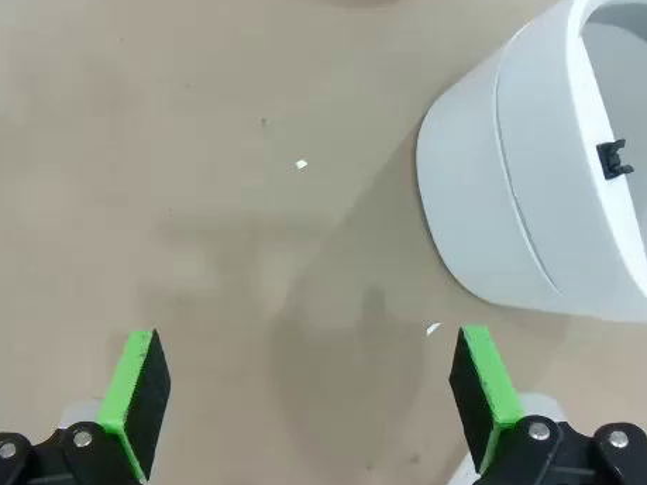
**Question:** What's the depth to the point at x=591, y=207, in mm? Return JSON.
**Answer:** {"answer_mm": 140}

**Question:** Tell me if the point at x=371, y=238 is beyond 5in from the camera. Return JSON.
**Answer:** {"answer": true}

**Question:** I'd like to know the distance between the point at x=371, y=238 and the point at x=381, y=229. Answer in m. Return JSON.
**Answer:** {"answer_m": 0.007}

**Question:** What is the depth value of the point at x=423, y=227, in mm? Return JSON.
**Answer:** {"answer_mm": 261}

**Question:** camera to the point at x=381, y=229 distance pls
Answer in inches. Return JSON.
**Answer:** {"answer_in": 10.1}

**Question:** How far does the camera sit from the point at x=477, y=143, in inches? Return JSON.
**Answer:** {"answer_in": 7.8}

